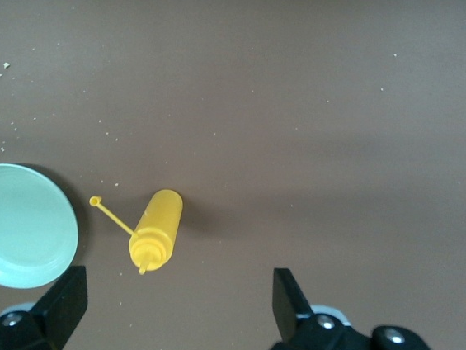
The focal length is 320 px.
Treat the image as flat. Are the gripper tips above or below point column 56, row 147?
The gripper tips appear below point column 56, row 147 in the image.
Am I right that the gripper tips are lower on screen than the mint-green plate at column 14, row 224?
Yes.
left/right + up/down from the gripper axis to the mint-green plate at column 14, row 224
Shift 0.281 meters left and 0.079 meters down.
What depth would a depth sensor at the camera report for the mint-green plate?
I'd estimate 0.492 meters.
